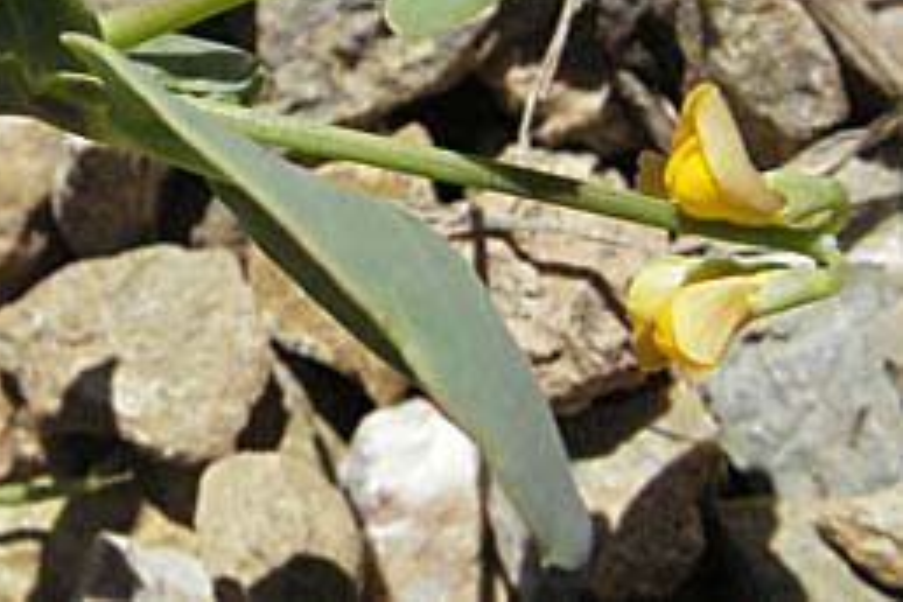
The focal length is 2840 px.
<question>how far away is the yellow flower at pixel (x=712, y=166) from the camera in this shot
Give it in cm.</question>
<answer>about 14.9 cm</answer>
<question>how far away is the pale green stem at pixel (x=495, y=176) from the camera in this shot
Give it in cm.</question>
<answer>about 15.2 cm</answer>
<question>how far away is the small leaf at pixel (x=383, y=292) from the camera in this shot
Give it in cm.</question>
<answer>about 13.2 cm</answer>
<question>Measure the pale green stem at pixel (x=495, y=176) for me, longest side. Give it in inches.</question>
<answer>about 1.3 in</answer>
